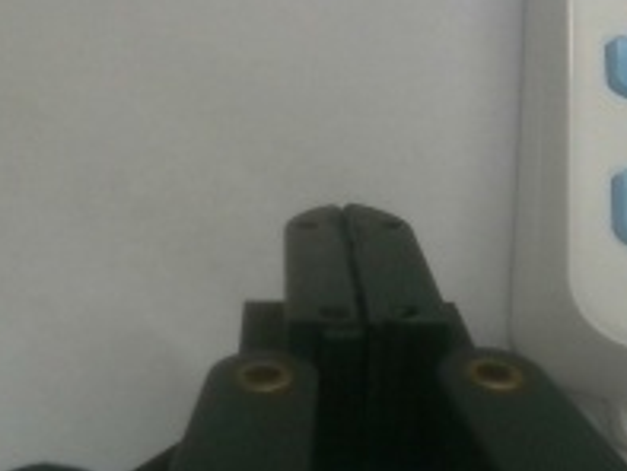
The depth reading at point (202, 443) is 6.2 cm.
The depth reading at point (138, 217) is 15.9 cm.
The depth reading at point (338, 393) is 8.0 cm.
